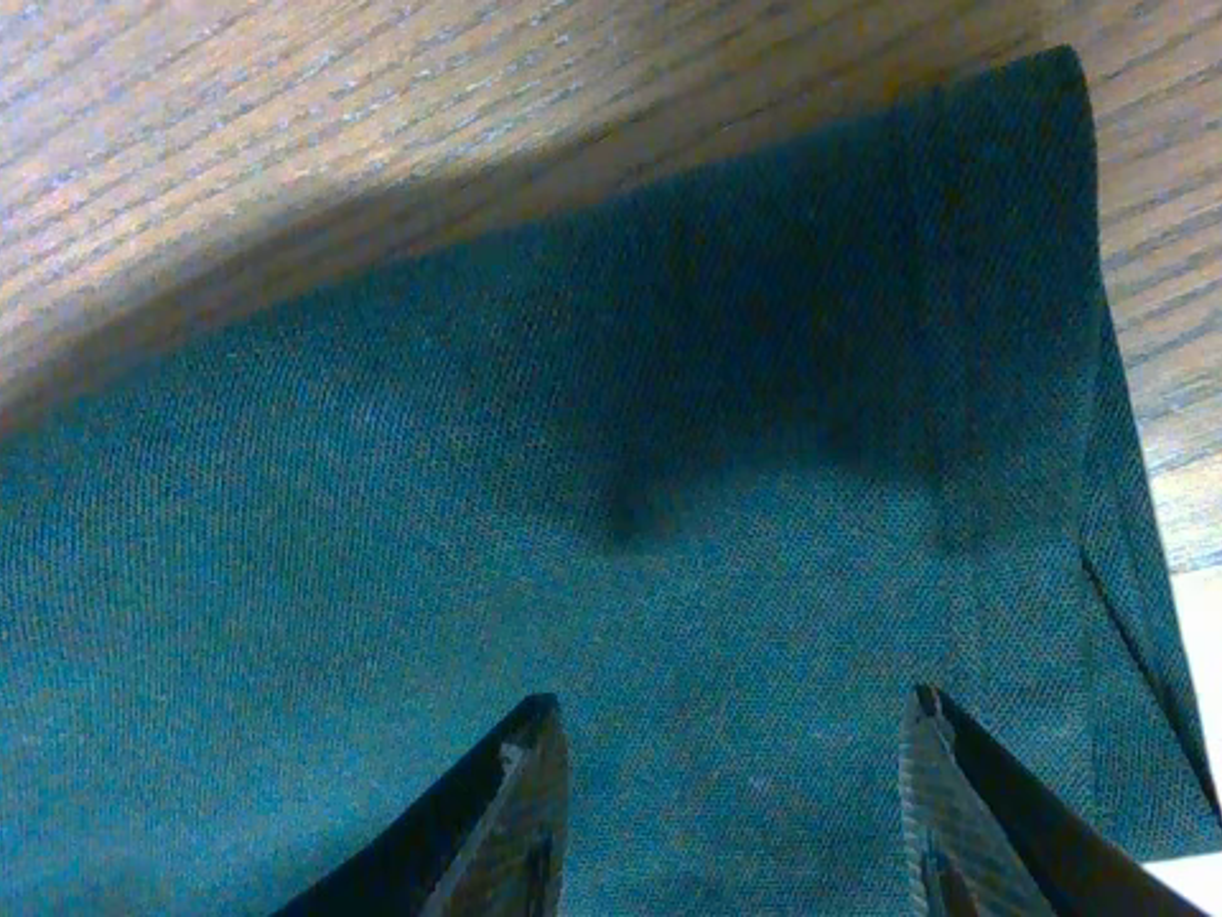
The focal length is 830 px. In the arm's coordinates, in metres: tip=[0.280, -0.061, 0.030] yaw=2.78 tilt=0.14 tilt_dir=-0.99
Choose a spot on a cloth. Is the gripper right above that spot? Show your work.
Cloth: at (681, 462)
Going straight down, the gripper lands at: (757, 591)
Error right in the image ≈ -0.012 m
Error up in the image ≈ 0.022 m
Image right, in the arm's axes = (cos(yaw), sin(yaw)) = (cos(2.78), sin(2.78)) = (-0.935, 0.354)
Image up, in the arm's axes = (-sin(yaw), cos(yaw)) = (-0.354, -0.935)
Move = error right * image right + error up * image up = -0.012 * (-0.935, 0.354) + 0.022 * (-0.354, -0.935) = (0.003, -0.025) m
Target = tip + move = (0.280, -0.061) + (0.003, -0.025) = (0.283, -0.086) m
Length of the move = sqrt(0.003^2 + (-0.025)^2) = 0.025 m
Lined up (within 0.02 m)? 0.025 >= 0.02, so no
